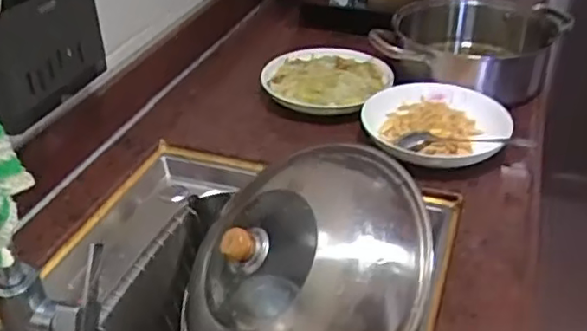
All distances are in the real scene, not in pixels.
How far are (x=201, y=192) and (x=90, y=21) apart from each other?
270 mm

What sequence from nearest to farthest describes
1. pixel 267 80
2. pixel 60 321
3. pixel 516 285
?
pixel 60 321 < pixel 516 285 < pixel 267 80

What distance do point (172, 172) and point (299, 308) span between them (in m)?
0.324

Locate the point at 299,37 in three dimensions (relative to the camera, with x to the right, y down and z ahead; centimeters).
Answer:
(1.1, -24.5, 120.2)

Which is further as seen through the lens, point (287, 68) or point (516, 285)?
point (287, 68)

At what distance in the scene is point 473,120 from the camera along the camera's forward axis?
2.932 ft

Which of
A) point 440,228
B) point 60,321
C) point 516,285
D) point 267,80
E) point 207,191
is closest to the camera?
point 60,321

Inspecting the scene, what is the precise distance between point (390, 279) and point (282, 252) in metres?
0.133

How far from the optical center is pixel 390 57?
0.981 m

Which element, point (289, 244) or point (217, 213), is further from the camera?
point (217, 213)

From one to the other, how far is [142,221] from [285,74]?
13.10 inches

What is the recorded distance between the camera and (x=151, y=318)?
786mm

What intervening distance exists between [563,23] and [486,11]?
0.408 feet

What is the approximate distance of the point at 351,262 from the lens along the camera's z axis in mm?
674

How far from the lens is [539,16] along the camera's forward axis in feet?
3.223

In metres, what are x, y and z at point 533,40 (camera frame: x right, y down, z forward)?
(0.377, -0.196, 0.984)

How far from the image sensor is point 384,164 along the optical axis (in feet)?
2.378

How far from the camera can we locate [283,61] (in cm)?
104.4

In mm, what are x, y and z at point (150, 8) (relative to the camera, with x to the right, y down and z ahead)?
(-247, -271, 1082)

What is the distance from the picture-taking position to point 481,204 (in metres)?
0.786

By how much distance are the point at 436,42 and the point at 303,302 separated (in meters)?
0.622

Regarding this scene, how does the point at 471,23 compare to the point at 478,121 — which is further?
the point at 471,23

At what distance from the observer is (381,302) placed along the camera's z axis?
2.159ft
